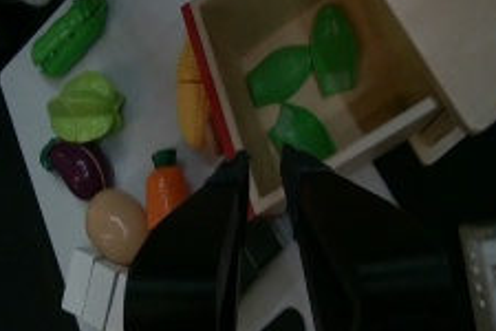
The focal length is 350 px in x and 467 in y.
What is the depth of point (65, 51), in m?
0.345
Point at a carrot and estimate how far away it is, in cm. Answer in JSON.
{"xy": [168, 186], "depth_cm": 28.9}
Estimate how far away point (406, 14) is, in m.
0.180
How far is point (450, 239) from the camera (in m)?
0.255
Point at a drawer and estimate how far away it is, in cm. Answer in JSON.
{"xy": [272, 1], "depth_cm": 27.3}
